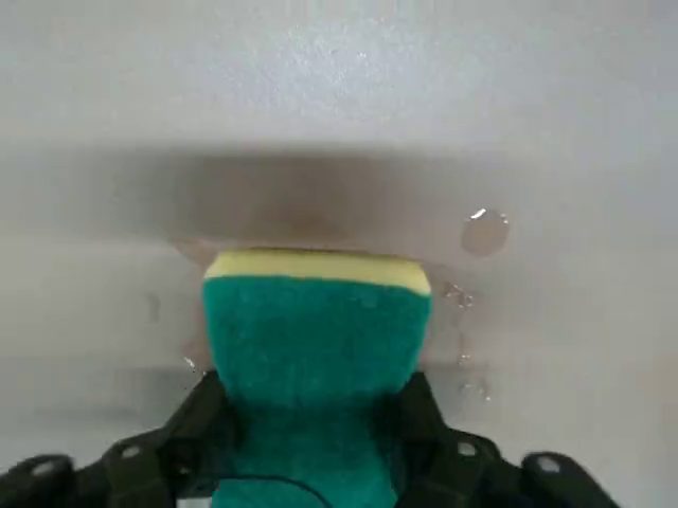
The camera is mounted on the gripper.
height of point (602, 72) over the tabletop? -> Its height is 0 millimeters.
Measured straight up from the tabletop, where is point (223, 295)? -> It's 32 millimeters up.
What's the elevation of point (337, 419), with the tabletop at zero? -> It's 35 millimeters up.
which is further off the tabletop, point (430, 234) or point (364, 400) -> Point (364, 400) is higher.
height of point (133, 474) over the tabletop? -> Its height is 69 millimeters.
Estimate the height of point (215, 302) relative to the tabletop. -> It's 32 millimeters up.
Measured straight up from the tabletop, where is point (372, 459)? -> It's 36 millimeters up.
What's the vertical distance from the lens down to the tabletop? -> The camera is at 141 millimeters.
